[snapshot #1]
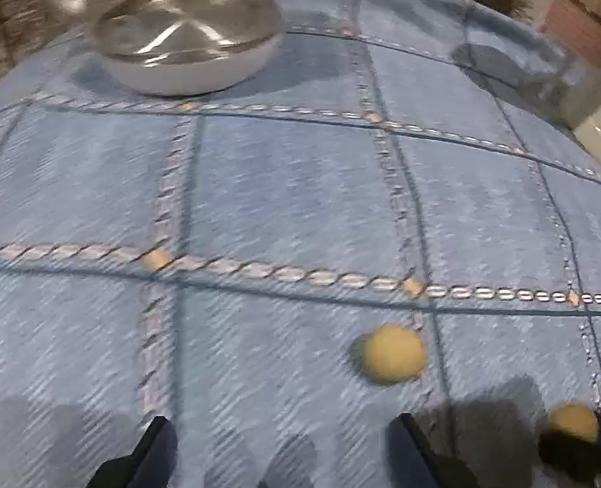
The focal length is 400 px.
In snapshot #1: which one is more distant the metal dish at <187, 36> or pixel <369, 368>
The metal dish at <187, 36>.
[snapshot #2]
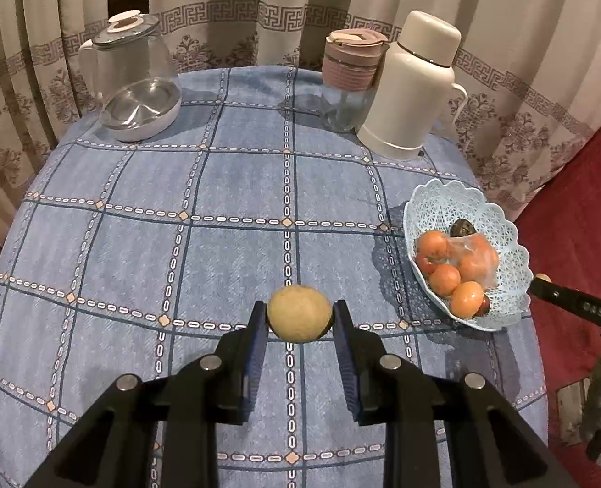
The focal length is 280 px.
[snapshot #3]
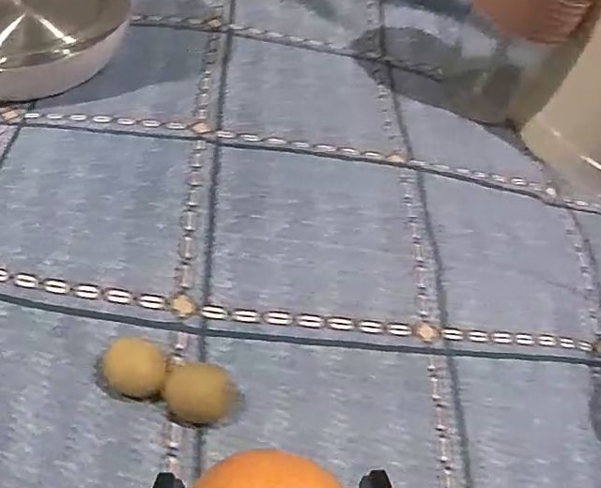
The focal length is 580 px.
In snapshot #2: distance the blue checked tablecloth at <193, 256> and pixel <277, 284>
0.100 metres.
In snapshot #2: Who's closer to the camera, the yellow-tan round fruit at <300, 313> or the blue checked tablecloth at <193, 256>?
The yellow-tan round fruit.
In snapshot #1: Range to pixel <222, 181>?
0.212 metres.
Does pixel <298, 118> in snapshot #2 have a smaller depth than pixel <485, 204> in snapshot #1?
No.
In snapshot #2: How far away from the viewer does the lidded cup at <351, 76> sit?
0.353 metres.
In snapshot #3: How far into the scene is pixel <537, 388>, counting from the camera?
0.292 metres.
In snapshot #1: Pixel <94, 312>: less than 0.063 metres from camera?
No.
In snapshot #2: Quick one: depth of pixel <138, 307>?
0.254 metres.
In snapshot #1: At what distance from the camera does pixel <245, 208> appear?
0.204 metres.
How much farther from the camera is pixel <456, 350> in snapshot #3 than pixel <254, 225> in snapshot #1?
0.096 metres.
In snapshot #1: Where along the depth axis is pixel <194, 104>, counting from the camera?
0.255 metres.
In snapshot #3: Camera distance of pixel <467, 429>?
0.267 metres.
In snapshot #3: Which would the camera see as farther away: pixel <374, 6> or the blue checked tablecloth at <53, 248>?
Pixel <374, 6>.
